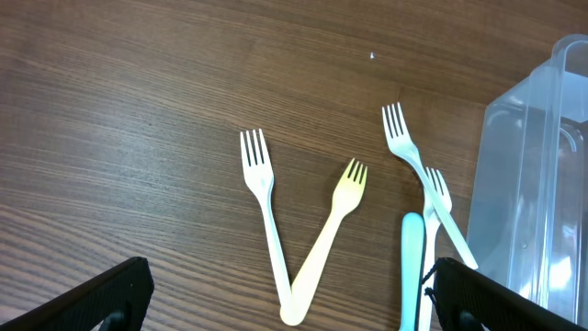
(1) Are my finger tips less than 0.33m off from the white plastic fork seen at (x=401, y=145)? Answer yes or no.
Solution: yes
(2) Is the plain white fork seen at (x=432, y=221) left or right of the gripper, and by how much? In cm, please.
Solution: right by 12.9cm
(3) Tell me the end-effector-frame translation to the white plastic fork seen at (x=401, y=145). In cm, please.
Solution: right by 10.8cm / down by 4.1cm / forward by 20.8cm
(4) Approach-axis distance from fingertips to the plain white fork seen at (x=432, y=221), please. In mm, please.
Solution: 157mm
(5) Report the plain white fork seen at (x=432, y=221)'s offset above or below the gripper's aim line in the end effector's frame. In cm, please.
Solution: down by 9.6cm
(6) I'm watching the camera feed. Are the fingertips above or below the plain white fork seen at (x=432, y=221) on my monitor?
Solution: below
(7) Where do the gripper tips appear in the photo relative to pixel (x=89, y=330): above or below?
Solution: above
